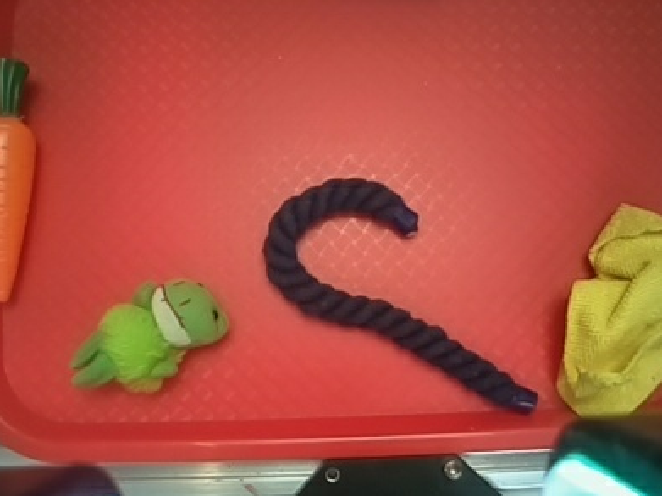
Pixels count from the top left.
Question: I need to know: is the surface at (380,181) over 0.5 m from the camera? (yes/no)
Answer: no

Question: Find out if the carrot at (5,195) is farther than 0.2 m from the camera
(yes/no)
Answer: yes

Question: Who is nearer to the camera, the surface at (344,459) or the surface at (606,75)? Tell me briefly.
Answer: The surface at (344,459) is closer.

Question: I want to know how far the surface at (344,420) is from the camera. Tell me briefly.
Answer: Roughly 0.289 m from the viewpoint.

